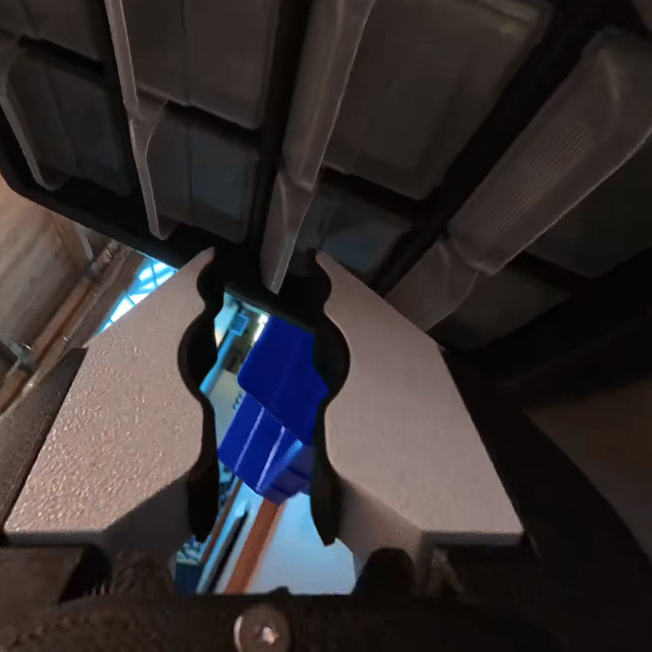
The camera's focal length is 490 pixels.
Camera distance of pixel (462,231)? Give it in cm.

About 12.1 cm.

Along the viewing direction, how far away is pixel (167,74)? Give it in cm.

About 11.1 cm.

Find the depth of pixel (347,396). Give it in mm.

About 85 mm.

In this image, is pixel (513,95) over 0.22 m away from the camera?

No.

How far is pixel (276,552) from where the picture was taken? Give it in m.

About 0.531 m.

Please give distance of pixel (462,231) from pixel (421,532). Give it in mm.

About 76 mm.

